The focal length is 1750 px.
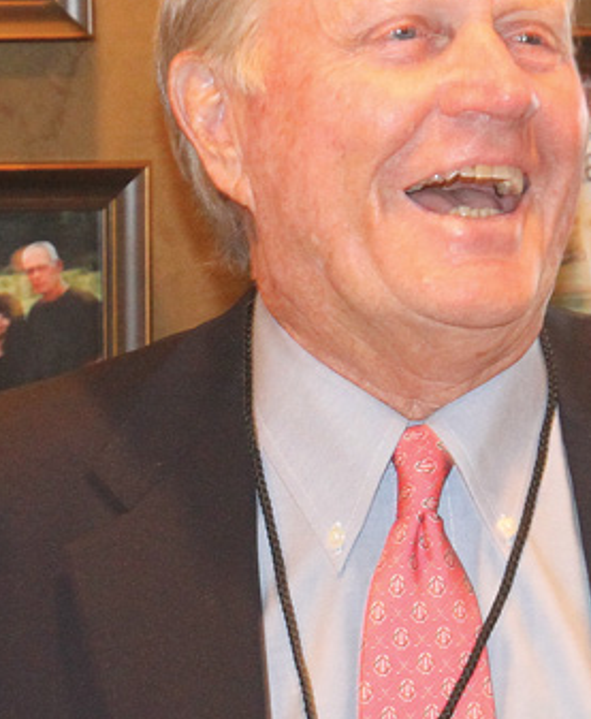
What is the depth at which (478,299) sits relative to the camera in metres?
1.42

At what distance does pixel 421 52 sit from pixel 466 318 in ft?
0.80

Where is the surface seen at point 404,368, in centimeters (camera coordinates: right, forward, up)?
(9, 153, -1)

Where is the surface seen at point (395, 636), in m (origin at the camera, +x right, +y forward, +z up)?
(0.08, 1.45, -0.23)

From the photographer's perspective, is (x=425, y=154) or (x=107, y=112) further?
(x=107, y=112)

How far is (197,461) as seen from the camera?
1570 mm

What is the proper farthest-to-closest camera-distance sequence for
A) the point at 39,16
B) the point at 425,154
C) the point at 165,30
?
the point at 39,16
the point at 165,30
the point at 425,154

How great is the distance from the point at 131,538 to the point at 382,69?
458 millimetres

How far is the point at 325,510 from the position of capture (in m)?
1.52

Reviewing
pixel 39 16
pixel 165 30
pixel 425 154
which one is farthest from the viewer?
pixel 39 16

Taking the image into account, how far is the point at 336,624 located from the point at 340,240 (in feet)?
1.06

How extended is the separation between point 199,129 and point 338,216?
0.25 meters

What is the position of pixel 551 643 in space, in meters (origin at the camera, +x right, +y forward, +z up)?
(0.21, 1.49, -0.24)

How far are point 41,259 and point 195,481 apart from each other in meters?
0.80

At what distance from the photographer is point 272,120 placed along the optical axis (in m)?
1.56

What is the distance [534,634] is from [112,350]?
96cm

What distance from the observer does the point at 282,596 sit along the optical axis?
1491 millimetres

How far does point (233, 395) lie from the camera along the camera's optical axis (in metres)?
1.63

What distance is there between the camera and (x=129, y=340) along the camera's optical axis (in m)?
2.30

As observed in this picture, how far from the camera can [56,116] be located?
7.48 feet

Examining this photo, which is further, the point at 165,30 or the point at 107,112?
the point at 107,112

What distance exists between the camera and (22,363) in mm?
2289
